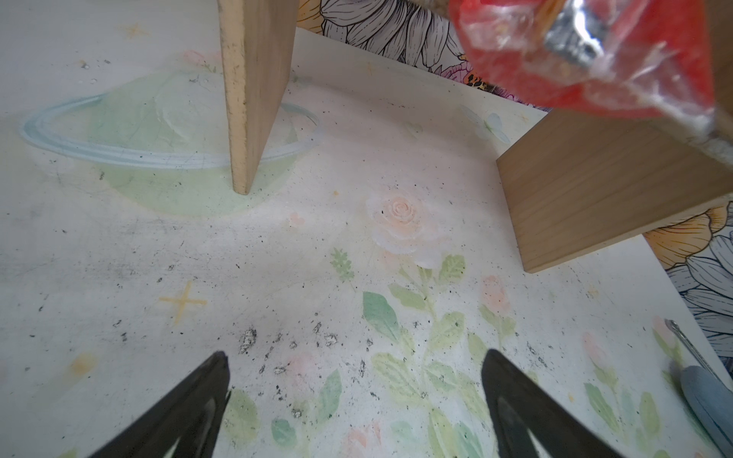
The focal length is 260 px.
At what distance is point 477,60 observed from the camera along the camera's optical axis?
8.3 cm

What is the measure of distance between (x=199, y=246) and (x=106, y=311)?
72 mm

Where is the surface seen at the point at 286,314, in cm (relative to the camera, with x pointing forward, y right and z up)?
(23.0, -6.4, -7.8)

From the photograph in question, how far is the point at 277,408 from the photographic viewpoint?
19.8 cm

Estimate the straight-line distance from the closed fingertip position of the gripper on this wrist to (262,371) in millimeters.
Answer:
148

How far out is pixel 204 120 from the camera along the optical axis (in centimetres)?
29.1

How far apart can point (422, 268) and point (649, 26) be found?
0.254 metres

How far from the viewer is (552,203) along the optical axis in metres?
0.343

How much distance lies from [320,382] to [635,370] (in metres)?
0.433

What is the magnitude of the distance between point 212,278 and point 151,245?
56 millimetres

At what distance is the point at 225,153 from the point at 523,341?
1.303 ft

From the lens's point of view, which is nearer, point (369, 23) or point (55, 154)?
point (55, 154)

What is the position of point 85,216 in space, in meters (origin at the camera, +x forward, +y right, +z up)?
(0.211, -0.224, 0.003)

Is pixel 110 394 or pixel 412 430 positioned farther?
pixel 412 430

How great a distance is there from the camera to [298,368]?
0.215m

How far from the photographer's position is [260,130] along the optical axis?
0.839 feet

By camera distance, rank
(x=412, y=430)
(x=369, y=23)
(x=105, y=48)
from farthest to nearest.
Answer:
1. (x=369, y=23)
2. (x=105, y=48)
3. (x=412, y=430)

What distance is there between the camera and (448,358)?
26.2 centimetres

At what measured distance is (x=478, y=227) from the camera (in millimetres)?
367

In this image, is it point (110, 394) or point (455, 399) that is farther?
point (455, 399)

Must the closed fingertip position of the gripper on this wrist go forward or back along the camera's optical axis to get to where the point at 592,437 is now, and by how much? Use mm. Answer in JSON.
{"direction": "back", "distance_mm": 35}

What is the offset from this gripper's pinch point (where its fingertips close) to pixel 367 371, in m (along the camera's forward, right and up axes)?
(0.137, 0.010, -0.076)

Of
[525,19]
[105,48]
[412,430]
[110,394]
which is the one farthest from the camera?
[105,48]

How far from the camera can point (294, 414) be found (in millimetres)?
200

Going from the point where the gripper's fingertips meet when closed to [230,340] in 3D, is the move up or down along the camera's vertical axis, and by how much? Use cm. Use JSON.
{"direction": "down", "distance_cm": 3.9}

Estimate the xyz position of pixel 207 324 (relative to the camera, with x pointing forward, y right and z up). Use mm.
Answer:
(207, -120, -78)
